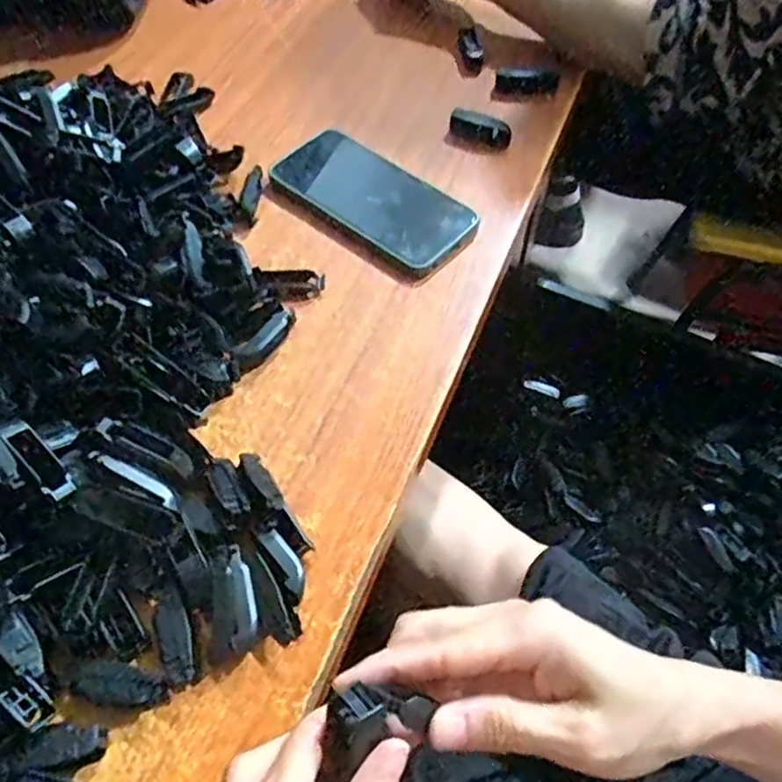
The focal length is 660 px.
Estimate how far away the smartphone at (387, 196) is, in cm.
51.3
